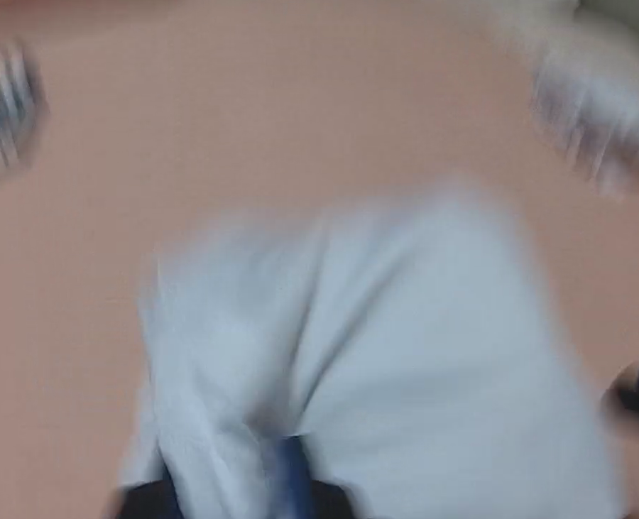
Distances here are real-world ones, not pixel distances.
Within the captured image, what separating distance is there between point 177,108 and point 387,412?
0.333 meters

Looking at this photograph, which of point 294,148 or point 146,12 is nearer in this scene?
point 294,148

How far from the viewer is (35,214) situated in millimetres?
262

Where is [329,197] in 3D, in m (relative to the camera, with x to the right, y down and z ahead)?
(0.008, -0.043, 0.302)

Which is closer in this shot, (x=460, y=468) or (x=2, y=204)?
(x=460, y=468)

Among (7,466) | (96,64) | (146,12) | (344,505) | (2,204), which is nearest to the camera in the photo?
(344,505)

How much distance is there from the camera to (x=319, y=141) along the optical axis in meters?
0.352

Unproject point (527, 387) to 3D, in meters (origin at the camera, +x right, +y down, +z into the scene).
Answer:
(0.095, 0.052, 0.174)

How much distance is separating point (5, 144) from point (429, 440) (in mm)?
390

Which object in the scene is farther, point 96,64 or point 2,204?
point 96,64

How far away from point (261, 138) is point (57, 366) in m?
0.236

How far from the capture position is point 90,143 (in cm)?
32.8

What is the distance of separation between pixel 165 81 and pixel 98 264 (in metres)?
0.265

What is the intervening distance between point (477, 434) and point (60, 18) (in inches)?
34.86

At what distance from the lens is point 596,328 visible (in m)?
0.260

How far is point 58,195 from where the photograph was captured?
0.912 ft

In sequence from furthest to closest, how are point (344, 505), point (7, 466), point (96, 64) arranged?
point (96, 64), point (7, 466), point (344, 505)

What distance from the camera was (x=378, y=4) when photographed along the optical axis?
2.454 feet

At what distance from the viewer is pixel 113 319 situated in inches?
8.32

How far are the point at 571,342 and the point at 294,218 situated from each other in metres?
0.199

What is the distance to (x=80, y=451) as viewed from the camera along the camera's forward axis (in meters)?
0.160

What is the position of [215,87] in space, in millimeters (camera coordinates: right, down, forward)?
(-96, -177, 409)

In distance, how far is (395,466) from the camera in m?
0.142
